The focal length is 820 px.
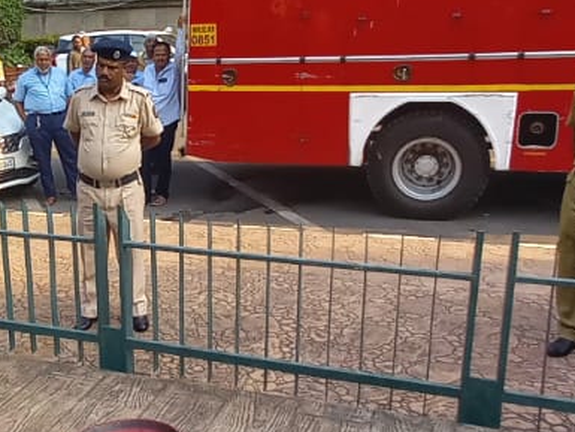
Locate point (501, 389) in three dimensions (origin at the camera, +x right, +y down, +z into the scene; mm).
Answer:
(832, 716, 3615)

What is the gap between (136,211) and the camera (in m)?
4.58

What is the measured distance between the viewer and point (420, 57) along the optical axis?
7558 millimetres

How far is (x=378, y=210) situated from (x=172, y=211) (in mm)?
1978

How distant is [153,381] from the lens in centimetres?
388

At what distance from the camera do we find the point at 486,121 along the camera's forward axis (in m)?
7.64

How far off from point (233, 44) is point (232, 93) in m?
0.46

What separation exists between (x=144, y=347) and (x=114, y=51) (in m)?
1.61

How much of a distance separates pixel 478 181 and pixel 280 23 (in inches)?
88.7

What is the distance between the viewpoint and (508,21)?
24.2 feet

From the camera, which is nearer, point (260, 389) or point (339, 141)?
point (260, 389)

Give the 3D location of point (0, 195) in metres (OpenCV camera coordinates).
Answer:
(-3.09, -0.23, 8.33)

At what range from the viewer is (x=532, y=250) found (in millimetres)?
6691

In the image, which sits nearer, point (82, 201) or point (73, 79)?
point (82, 201)

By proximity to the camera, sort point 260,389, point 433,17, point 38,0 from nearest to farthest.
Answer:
point 260,389
point 433,17
point 38,0

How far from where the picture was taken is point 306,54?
7.68 m

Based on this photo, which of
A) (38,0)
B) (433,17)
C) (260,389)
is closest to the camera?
(260,389)

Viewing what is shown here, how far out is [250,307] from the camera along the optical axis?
5208mm

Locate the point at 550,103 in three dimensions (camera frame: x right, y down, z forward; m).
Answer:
(2.10, -0.93, 7.54)

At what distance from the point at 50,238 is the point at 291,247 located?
117 inches

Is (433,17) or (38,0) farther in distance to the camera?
(38,0)

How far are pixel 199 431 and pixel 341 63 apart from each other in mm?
4862

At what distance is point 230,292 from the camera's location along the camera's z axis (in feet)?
18.2
